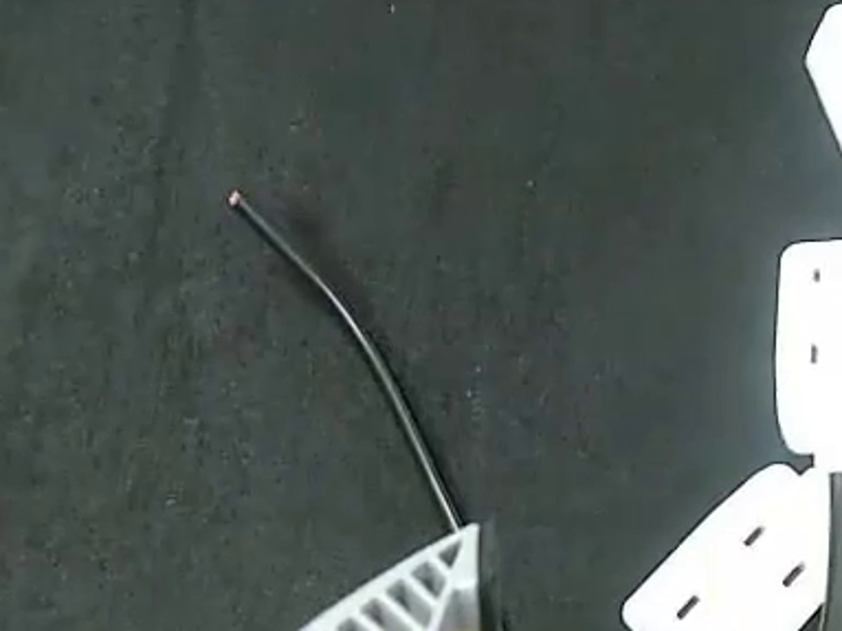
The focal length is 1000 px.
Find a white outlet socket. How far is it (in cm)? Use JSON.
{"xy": [739, 588], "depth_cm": 21.3}
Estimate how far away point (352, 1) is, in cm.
26.7
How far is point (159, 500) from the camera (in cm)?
22.9
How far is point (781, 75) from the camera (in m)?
0.270
